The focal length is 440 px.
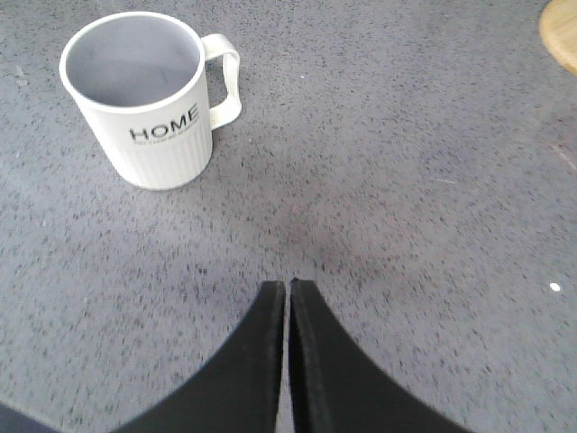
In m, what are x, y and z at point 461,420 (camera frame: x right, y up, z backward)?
(0.107, -0.130, -0.272)

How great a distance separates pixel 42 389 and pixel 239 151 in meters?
0.21

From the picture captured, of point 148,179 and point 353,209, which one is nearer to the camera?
point 148,179

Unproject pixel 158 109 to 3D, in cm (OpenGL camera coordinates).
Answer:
(-7.2, 5.5, -25.3)

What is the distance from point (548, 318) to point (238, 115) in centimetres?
27.3

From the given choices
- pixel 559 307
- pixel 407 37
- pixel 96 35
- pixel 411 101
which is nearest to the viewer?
pixel 96 35

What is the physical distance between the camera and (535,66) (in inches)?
16.41

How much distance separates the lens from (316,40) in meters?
0.42

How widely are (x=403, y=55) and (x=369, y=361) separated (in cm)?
38.5

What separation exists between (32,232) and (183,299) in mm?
116

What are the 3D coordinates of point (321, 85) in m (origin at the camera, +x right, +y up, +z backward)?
(0.031, 0.106, -0.390)

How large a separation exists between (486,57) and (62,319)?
41.4 centimetres

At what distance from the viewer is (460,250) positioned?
0.33 meters

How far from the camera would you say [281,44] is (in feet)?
1.34

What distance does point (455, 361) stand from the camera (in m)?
0.29

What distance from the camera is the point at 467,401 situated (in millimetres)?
277

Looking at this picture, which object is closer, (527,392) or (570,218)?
(527,392)

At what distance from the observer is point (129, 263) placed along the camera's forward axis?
304 millimetres

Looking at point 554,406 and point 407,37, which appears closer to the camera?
point 554,406

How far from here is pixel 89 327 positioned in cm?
28.5

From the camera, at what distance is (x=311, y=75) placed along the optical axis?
395 millimetres

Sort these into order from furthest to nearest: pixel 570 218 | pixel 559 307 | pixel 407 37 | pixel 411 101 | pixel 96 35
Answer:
pixel 407 37 → pixel 411 101 → pixel 570 218 → pixel 559 307 → pixel 96 35

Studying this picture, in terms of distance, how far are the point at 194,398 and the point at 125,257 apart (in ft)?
0.85
